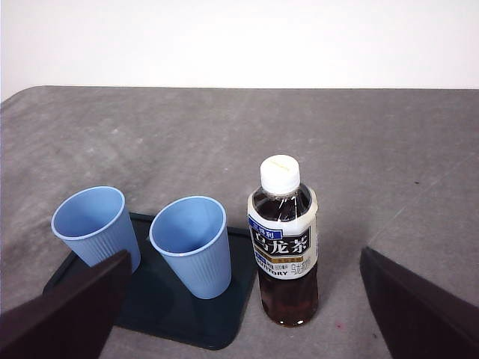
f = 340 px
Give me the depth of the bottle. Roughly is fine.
about 27 cm
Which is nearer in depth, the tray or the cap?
the cap
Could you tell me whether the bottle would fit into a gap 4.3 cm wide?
no
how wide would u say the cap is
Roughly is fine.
about 3 cm
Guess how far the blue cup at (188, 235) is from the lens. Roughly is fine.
about 41 cm
